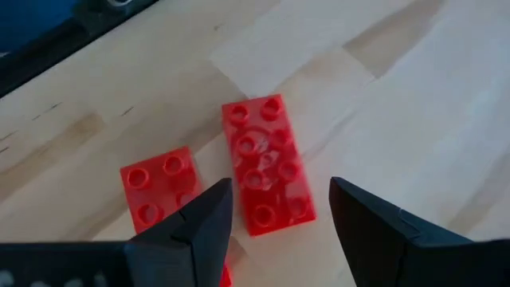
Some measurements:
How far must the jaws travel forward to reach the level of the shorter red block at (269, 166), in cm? About 1.3 centimetres along the axis.
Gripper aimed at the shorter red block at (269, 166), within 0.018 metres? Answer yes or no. Yes
